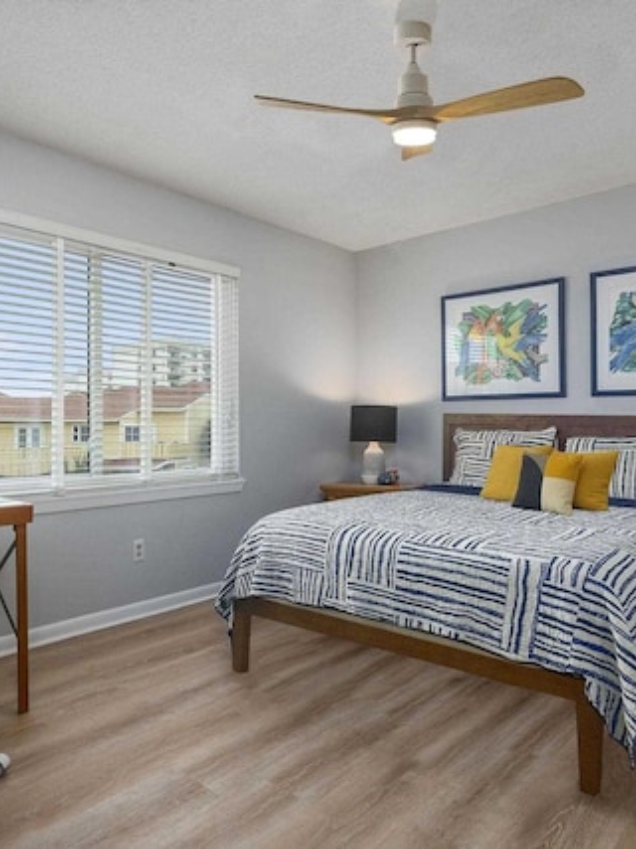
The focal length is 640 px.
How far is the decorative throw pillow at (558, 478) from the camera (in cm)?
319.1
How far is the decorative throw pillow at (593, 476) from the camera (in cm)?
329.1
